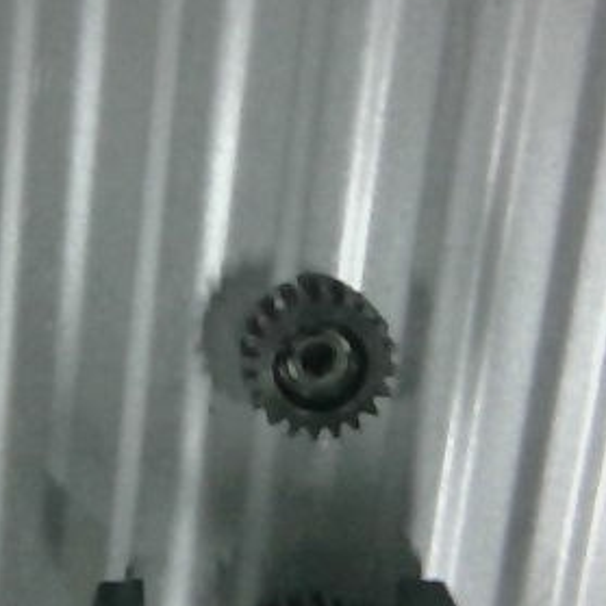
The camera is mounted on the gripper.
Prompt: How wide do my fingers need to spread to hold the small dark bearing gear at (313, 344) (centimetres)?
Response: 2cm

